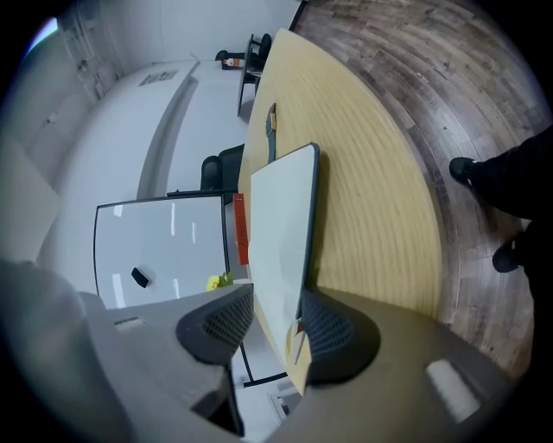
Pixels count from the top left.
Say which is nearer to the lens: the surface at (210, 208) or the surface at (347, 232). surface at (347, 232)
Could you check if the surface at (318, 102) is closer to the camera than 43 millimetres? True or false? false
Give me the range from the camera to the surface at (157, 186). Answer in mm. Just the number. 857
